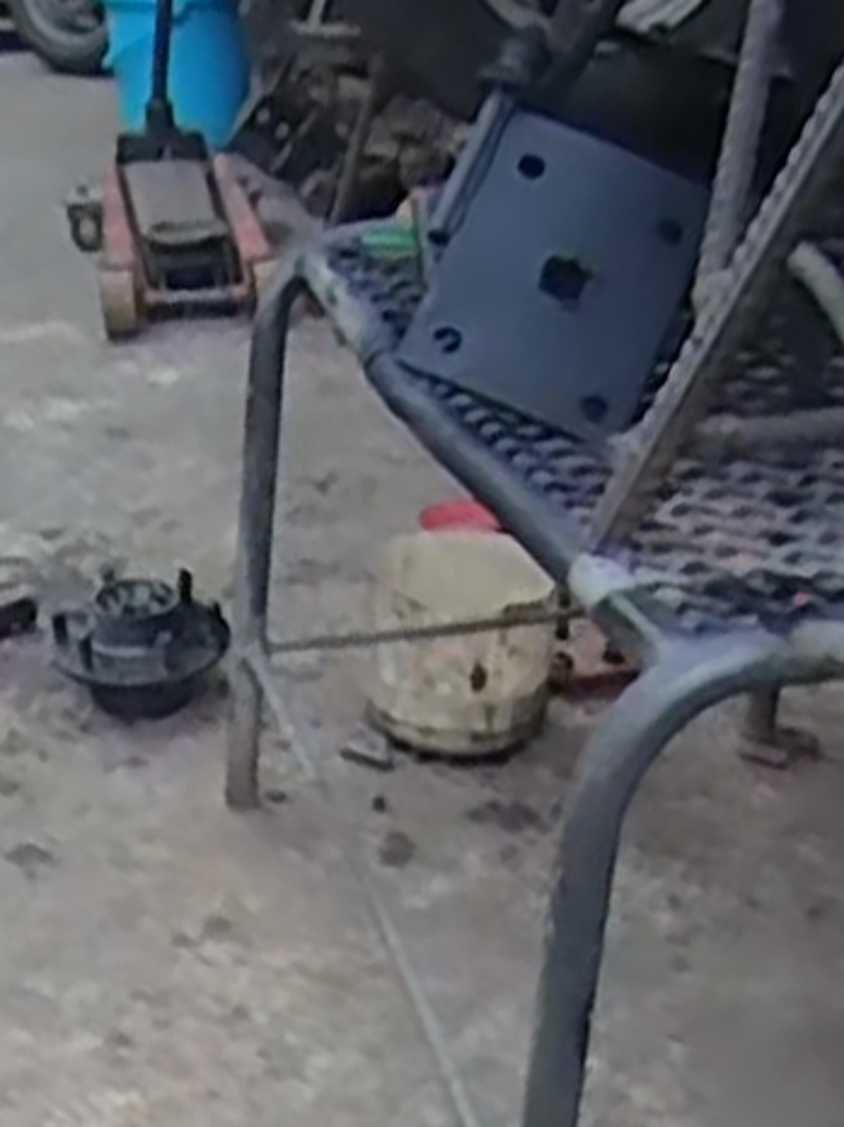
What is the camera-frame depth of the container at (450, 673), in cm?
152.2
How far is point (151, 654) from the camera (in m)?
1.520
